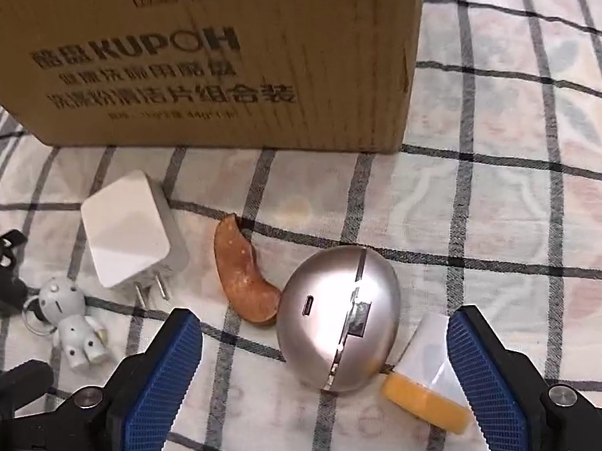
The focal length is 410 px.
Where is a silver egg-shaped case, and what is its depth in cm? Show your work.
Position in the image: (343, 320)
Opposite edges: (324, 391), (352, 246)
Size in the image = sqrt((352 - 324)^2 + (391 - 246)^2) = 148 px
Real size: about 6.2 cm
Depth = focal length * real size / size in the image = 410 * 6.2 / 148 = 17.2 cm
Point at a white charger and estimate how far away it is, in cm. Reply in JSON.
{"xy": [132, 240], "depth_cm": 18.8}
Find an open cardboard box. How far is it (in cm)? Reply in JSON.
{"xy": [209, 39], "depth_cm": 13.5}
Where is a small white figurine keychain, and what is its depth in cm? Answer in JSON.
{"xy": [71, 314], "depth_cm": 18.1}
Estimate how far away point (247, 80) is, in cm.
15.8
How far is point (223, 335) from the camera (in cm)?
19.0
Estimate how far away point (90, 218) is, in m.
0.195
